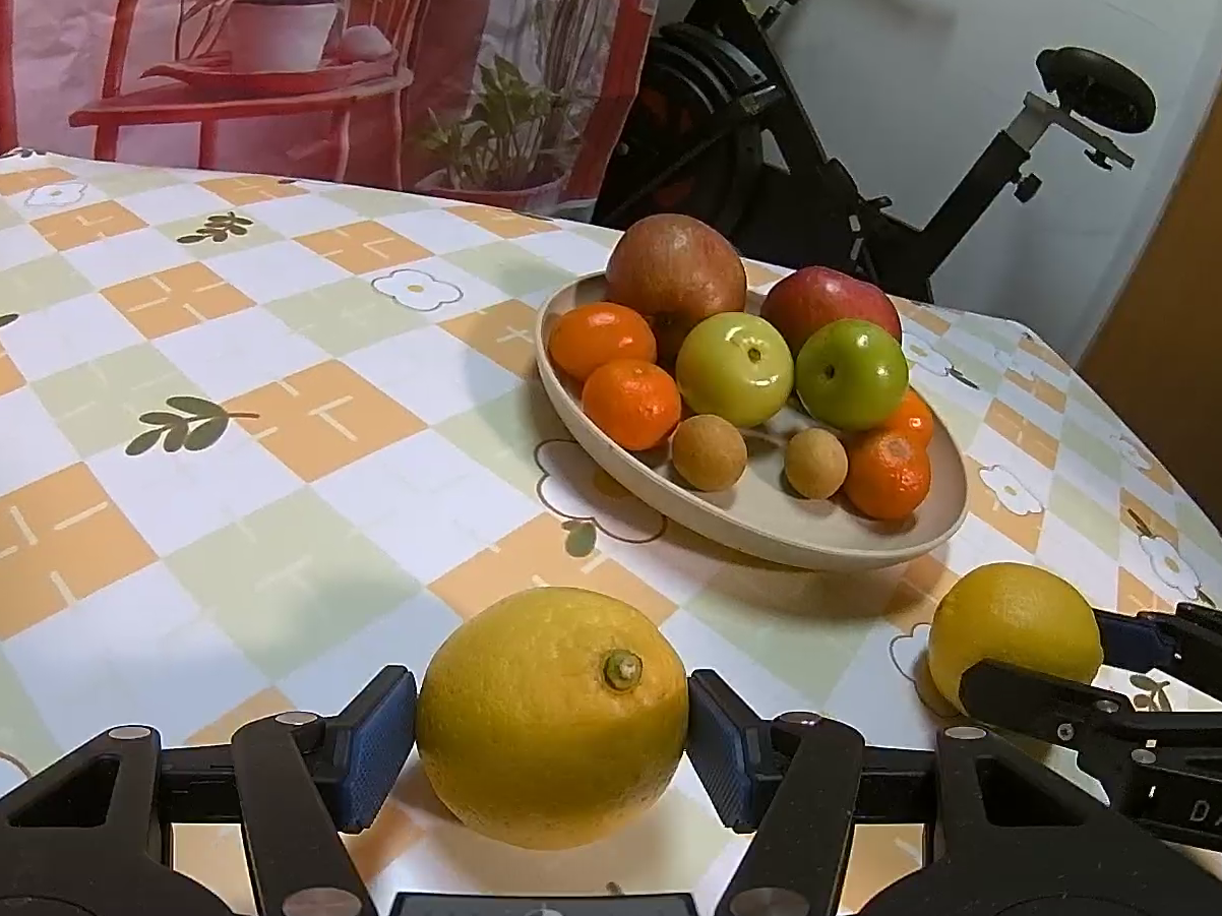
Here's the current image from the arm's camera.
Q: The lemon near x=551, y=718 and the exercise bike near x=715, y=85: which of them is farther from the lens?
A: Probably the exercise bike.
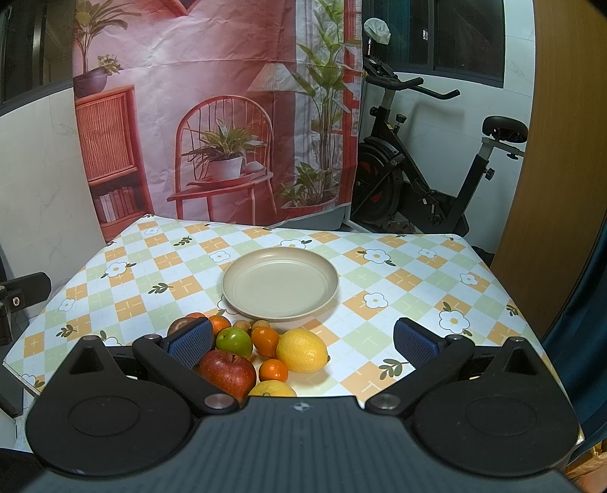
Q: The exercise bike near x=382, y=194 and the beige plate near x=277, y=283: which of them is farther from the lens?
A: Probably the exercise bike.
